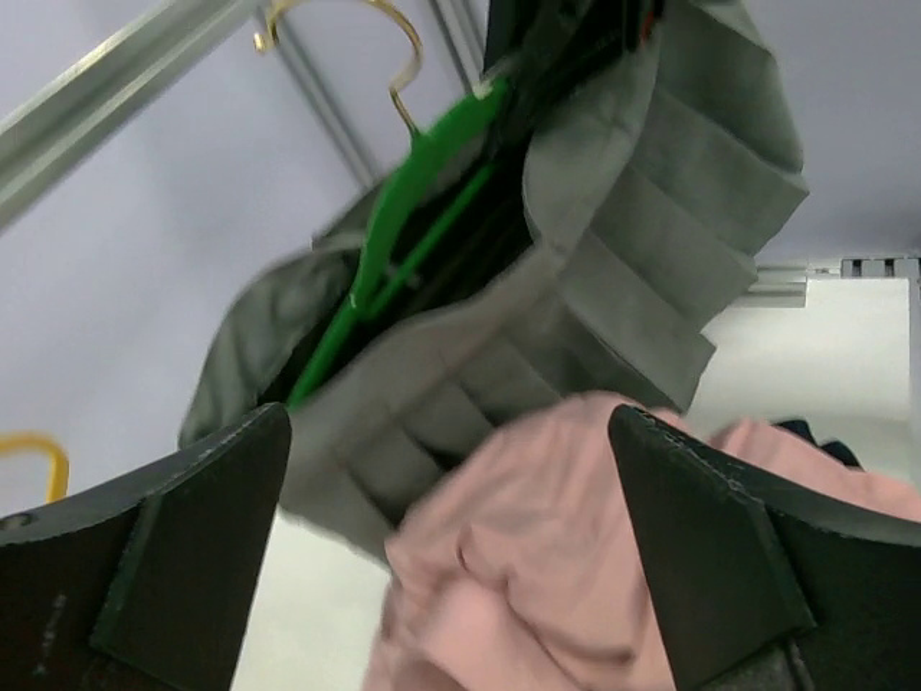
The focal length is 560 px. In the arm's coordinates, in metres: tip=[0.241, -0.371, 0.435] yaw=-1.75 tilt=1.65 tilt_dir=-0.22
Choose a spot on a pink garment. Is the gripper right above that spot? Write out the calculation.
Pink garment: at (520, 593)
Going straight down, the gripper lands at: (579, 597)
Gap right in the picture ≈ -0.022 m
Gap up in the picture ≈ 0.002 m
Picture right, in the arm's axes = (cos(yaw), sin(yaw)) = (cos(-1.75), sin(-1.75)) = (-0.178, -0.984)
Picture up, in the arm's axes = (-sin(yaw), cos(yaw)) = (0.984, -0.178)
Move = gap right × picture right + gap up × picture up = -0.022 × (-0.178, -0.984) + 0.002 × (0.984, -0.178) = (0.006, 0.021) m
New position = tip + move = (0.241, -0.371) + (0.006, 0.021) = (0.247, -0.350) m
Distance to move = √(0.006² + 0.021²) = 0.022 m
Lined up (within 0.02 m)? 0.022 ≥ 0.02, so no
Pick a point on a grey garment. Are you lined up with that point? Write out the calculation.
Grey garment: at (659, 179)
Going straight down, the gripper lands at: (579, 597)
Gap right in the picture ≈ 0.102 m
Gap up in the picture ≈ 0.281 m
Picture right, in the arm's axes = (cos(yaw), sin(yaw)) = (cos(-1.75), sin(-1.75)) = (-0.178, -0.984)
Picture up, in the arm's axes = (-sin(yaw), cos(yaw)) = (0.984, -0.178)
Move = gap right × picture right + gap up × picture up = 0.102 × (-0.178, -0.984) + 0.281 × (0.984, -0.178) = (0.258, -0.150) m
New position = tip + move = (0.241, -0.371) + (0.258, -0.150) = (0.499, -0.521) m
Distance to move = √(0.258² + (-0.150)²) = 0.298 m
Lined up (within 0.02 m)? 0.298 ≥ 0.02, so no
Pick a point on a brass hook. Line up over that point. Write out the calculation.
Brass hook: at (20, 442)
Going straight down, the gripper lands at: (579, 597)
Gap right in the picture ≈ -0.339 m
Gap up in the picture ≈ 0.128 m
Picture right, in the arm's axes = (cos(yaw), sin(yaw)) = (cos(-1.75), sin(-1.75)) = (-0.178, -0.984)
Picture up, in the arm's axes = (-sin(yaw), cos(yaw)) = (0.984, -0.178)
Move = gap right × picture right + gap up × picture up = -0.339 × (-0.178, -0.984) + 0.128 × (0.984, -0.178) = (0.186, 0.311) m
New position = tip + move = (0.241, -0.371) + (0.186, 0.311) = (0.427, -0.060) m
Distance to move = √(0.186² + 0.311²) = 0.362 m
Lined up already (within 0.02 m)? 0.362 ≥ 0.02, so no
